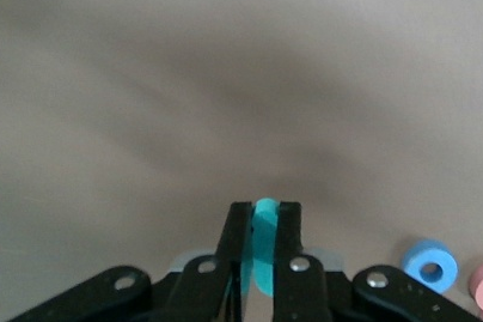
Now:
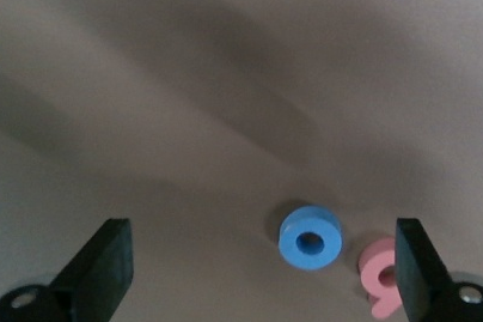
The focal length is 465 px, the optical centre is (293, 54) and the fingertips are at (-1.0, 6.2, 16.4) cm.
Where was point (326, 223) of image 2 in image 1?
[442, 252]
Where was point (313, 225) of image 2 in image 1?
[432, 256]
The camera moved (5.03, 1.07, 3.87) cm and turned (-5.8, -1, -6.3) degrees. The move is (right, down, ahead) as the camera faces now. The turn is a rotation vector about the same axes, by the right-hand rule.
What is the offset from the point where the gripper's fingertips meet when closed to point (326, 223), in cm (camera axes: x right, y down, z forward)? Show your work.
Same point in image 1: (442, 252)
Lens distortion: small
Corrected for the turn = (442, 252) rotated by (5.8, 1, 6.3) degrees = (426, 214)
Disparity in x = 426 - 326 = 100 px
Pixels from centre = 426 - 293 = 133 px
Depth = (focal length * move right - pixels from centre * move ahead) / disparity = (465 * 5.03 - 133 * 3.87) / 100 = (2338.95 - 514.71) / 100 = 1824.24 / 100 = 18.2 cm
Right of the camera = (x - centre x) * depth / focal length = (326 - 293) * 18.2 / 465 = 1.3 cm
Down from the camera = (y - centre y) * depth / focal length = (223 - 54) * 18.2 / 465 = 6.6 cm
From the fingertips = (right, down, depth) - fingertips = (1.3, 6.6, 18.2) - (-1.0, 6.2, 16.4) = (2.3, 0.4, 1.8) cm
Would closing now pinch that exact spot? no
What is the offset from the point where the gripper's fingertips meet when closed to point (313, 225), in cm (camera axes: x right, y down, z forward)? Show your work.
Same point in image 1: (432, 256)
Lens distortion: small
Corrected for the turn = (432, 256) rotated by (5.8, 1, 6.3) degrees = (416, 217)
Disparity in x = 416 - 313 = 103 px
Pixels from centre = 416 - 293 = 123 px
Depth = (focal length * move right - pixels from centre * move ahead) / disparity = (465 * 5.03 - 123 * 3.87) / 103 = (2338.95 - 476.01) / 103 = 1862.94 / 103 = 18.1 cm
Right of the camera = (x - centre x) * depth / focal length = (313 - 293) * 18.1 / 465 = 0.8 cm
Down from the camera = (y - centre y) * depth / focal length = (225 - 54) * 18.1 / 465 = 6.7 cm
From the fingertips = (right, down, depth) - fingertips = (0.8, 6.7, 18.1) - (-1.0, 6.2, 16.4) = (1.8, 0.5, 1.7) cm
Would closing now pinch that exact spot? no
